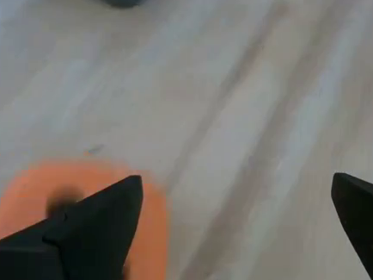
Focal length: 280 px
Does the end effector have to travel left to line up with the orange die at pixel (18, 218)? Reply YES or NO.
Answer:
YES
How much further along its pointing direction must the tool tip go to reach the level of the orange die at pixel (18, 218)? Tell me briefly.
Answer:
Approximately 6.7 cm.
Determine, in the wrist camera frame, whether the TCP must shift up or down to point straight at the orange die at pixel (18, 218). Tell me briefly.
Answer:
Down, toward the orange die at pixel (18, 218).
